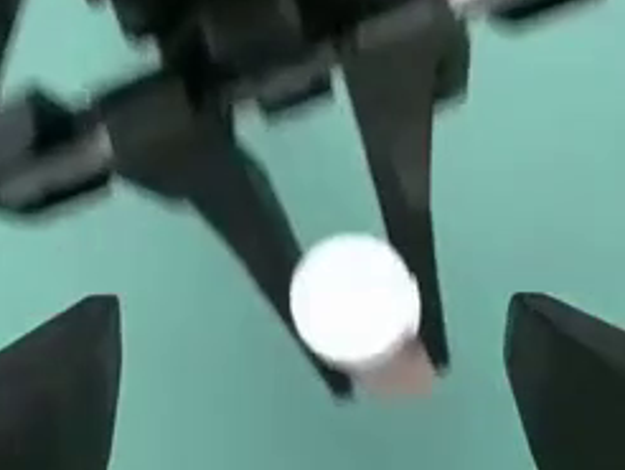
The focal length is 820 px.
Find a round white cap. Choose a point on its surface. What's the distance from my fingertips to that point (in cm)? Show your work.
Where the fingertips would meet: at (312, 323), depth: about 10.9 cm
Round white cap: at (356, 293), depth: about 17.2 cm
Ahead = object depth - fingertip depth = 17.2 - 10.9 = 6.3 cm
Right of the fingertips: about 1.6 cm
Down from the fingertips: about 0.4 cm
Straight-line distance = sqrt(ahead^2 + right^2 + down^2) = sqrt(6.3^2 + 1.6^2 + 0.4^2) = 6.5 cm
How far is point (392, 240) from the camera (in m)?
0.191
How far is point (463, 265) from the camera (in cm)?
30.5
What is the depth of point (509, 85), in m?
0.356
